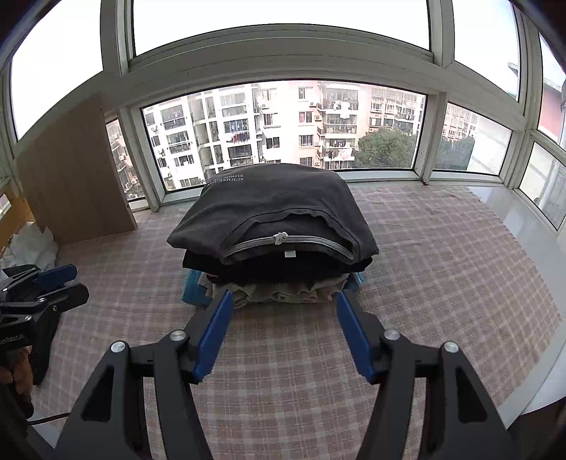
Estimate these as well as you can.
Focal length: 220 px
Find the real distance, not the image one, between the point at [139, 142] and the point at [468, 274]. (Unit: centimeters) 90.6
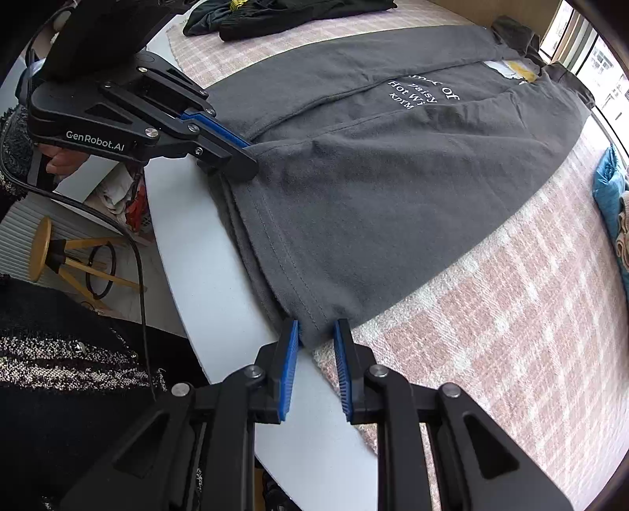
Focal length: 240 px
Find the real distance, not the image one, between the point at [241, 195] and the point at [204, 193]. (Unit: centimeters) 4.3
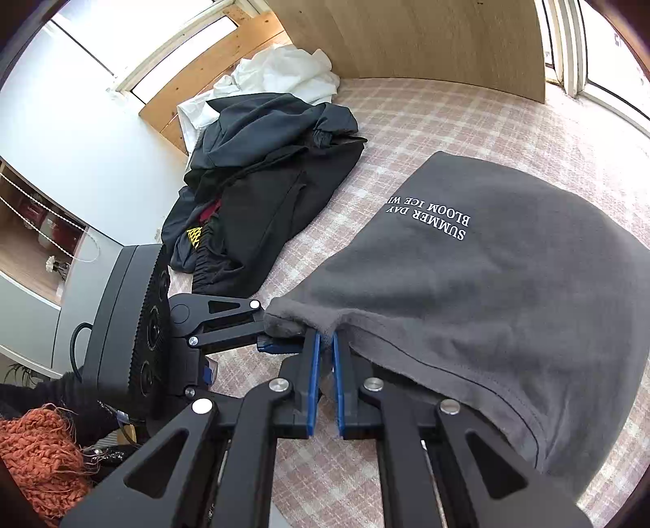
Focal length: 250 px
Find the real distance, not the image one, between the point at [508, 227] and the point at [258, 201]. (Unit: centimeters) 26.9
